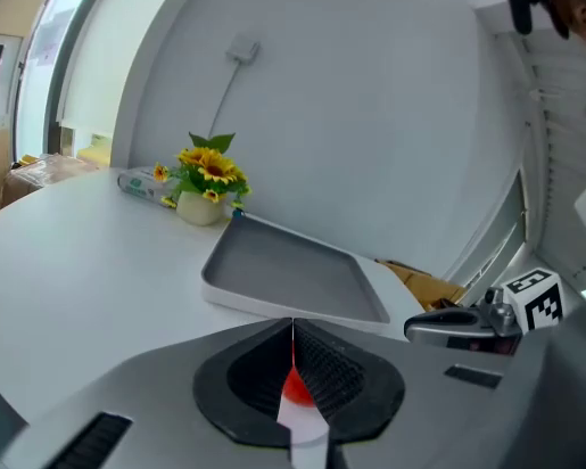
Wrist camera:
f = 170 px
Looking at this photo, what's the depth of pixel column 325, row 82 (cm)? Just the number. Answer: 46.3
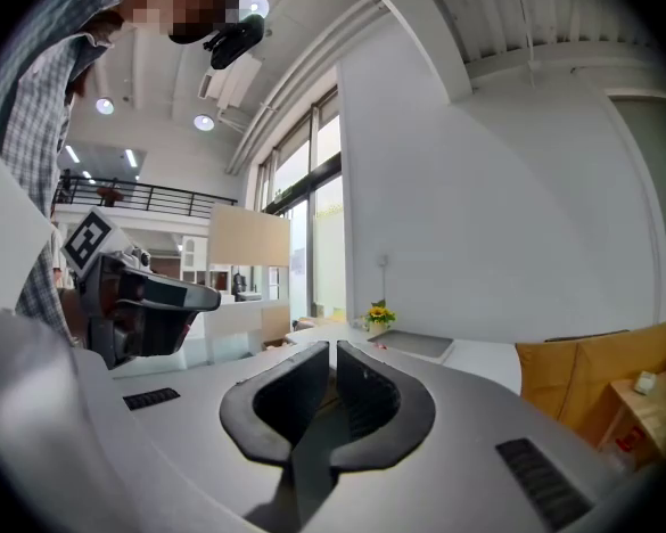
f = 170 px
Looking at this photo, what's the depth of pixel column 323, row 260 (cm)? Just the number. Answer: 228.1
